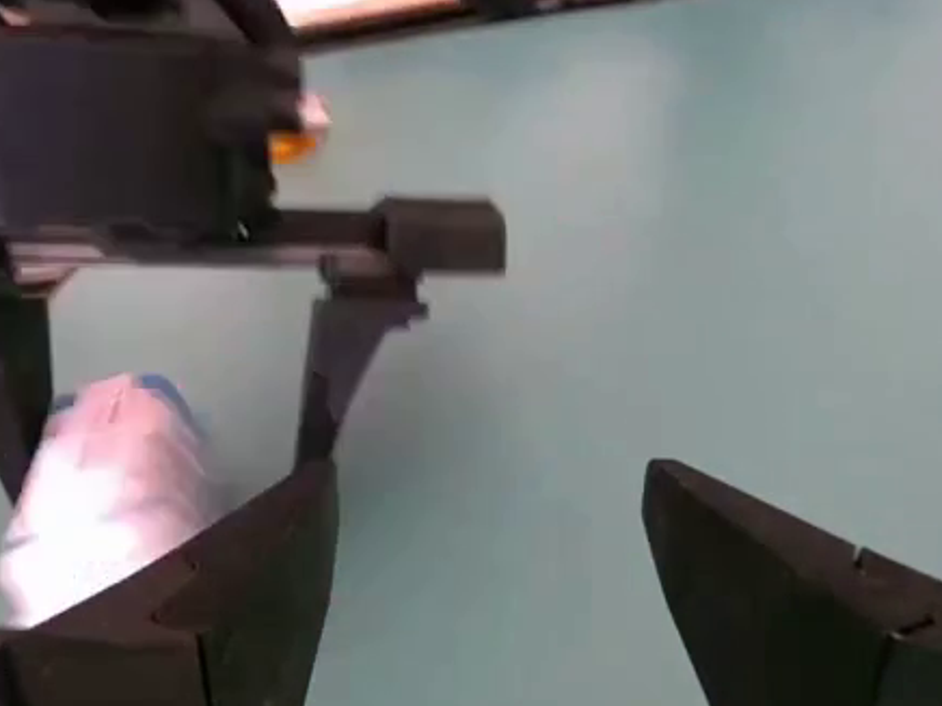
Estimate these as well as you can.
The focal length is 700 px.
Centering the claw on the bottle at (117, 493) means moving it 84 mm left and 32 mm down.
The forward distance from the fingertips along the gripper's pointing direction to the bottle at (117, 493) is 51 mm.
